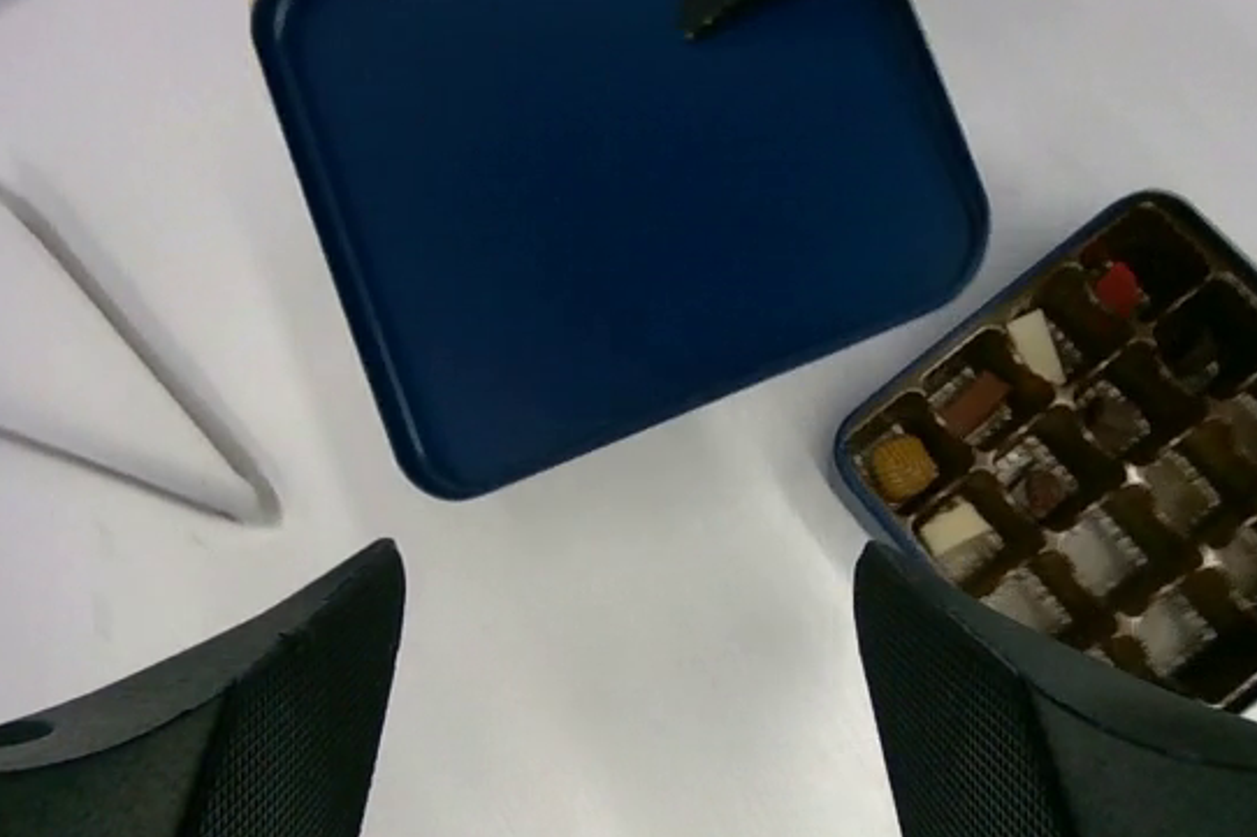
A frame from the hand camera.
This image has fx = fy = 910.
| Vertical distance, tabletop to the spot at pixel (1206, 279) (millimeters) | 49 |
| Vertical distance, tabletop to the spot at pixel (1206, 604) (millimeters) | 23 |
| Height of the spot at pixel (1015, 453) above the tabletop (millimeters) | 16 |
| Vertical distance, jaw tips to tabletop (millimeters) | 286 |
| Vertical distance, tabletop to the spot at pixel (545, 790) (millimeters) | 0 |
